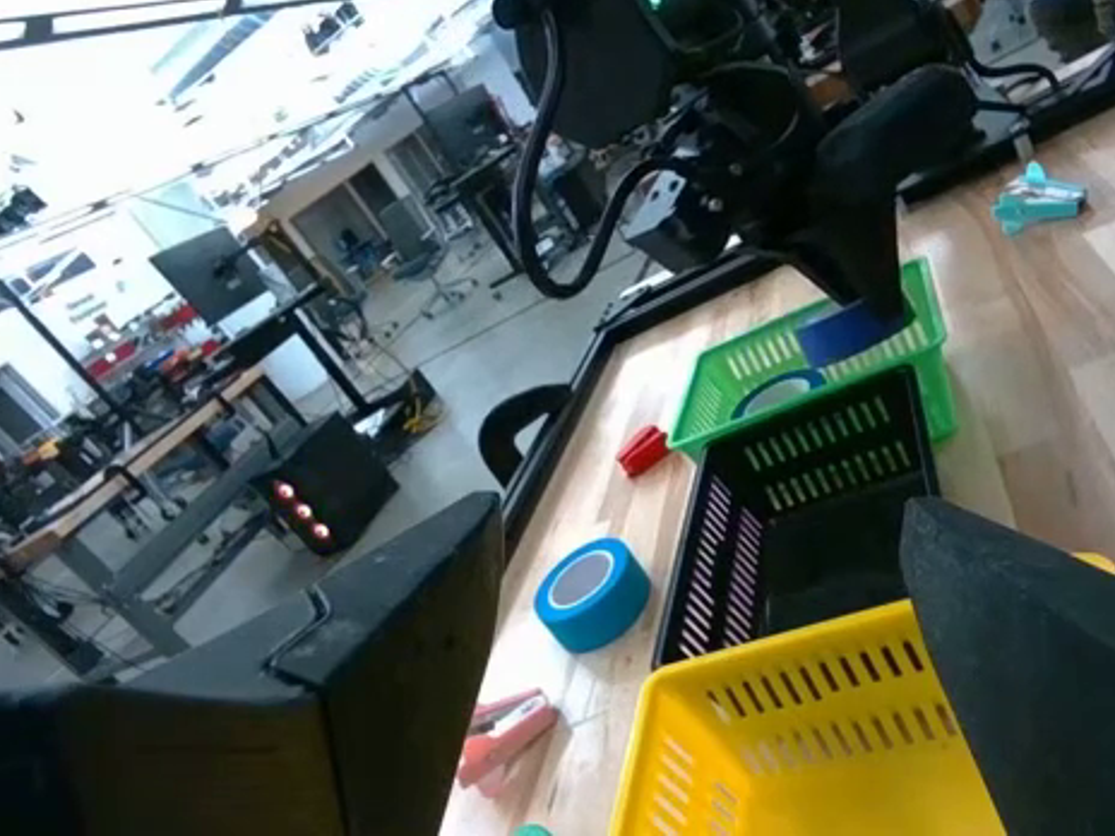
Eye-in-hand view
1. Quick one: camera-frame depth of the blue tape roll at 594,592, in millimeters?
408 millimeters
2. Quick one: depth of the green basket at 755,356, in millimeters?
497 millimeters
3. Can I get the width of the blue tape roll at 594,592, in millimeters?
58 millimeters
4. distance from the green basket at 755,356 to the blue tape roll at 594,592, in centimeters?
18.5 centimeters
